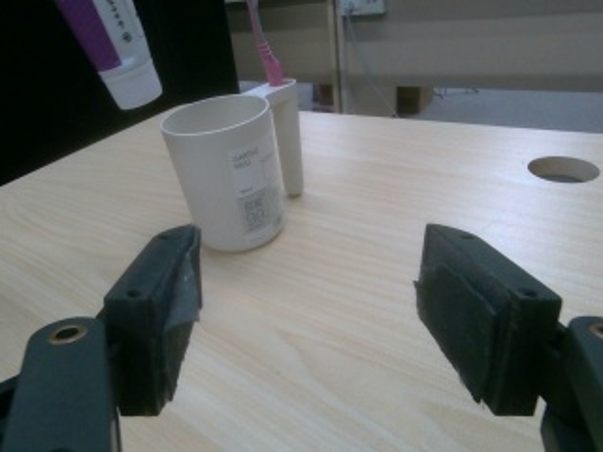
(1) Determine whether the cup is narrower than 3.9 cm.
Solution: No.
(2) I need the length of the cup. Use centimeters. Round it.
Solution: close to 12 cm
